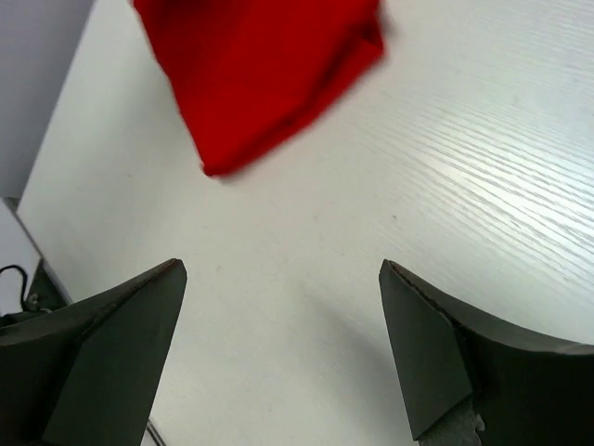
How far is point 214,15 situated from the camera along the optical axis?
38.8 centimetres

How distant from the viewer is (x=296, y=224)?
331mm

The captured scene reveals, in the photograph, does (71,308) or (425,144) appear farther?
(425,144)

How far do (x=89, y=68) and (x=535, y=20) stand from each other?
1.886 feet

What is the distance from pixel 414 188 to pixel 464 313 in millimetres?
200

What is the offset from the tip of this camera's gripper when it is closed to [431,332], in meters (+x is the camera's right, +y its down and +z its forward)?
(0.042, 0.011, -0.053)

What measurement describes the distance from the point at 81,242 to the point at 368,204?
437 mm

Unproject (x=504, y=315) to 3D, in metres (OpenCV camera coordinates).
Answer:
(0.138, 0.058, 0.241)

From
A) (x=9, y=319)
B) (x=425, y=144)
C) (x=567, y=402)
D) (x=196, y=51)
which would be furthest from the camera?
(x=9, y=319)

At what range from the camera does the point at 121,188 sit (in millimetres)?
480

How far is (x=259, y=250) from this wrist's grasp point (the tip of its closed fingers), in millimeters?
204

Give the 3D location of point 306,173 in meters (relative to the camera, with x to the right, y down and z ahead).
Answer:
(0.009, -0.050, 0.330)

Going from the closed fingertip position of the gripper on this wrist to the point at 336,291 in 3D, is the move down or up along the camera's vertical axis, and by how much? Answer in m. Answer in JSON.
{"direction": "down", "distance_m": 0.036}

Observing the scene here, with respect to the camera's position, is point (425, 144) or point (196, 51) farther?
point (196, 51)

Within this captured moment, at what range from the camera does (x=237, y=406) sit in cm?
35.2

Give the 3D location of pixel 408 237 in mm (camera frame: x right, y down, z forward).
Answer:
(85, 7, 278)

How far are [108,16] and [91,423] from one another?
0.618 meters

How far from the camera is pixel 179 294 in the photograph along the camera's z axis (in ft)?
0.476

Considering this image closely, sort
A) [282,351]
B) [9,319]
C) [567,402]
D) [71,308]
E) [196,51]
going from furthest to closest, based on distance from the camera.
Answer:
[9,319], [196,51], [282,351], [71,308], [567,402]

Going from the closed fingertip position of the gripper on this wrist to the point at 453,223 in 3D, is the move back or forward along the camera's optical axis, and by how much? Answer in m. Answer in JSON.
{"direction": "forward", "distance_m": 0.113}

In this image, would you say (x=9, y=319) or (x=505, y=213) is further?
(x=9, y=319)

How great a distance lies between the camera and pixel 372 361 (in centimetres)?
28.5

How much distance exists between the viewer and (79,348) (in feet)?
0.255

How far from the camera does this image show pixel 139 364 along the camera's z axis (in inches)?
4.23

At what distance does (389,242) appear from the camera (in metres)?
0.285

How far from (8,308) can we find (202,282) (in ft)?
1.496

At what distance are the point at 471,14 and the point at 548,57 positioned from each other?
0.064 metres
